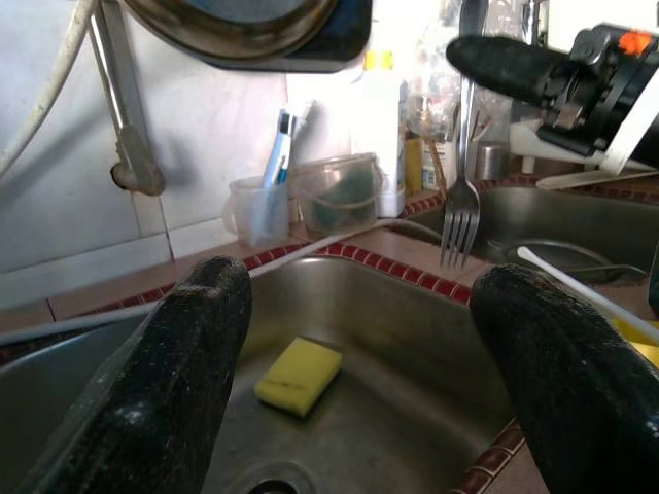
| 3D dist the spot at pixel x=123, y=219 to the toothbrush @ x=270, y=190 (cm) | 16.3 |
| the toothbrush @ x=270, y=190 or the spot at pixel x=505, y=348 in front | spot at pixel x=505, y=348 |
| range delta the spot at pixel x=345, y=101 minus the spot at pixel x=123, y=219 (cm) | 13.7 |
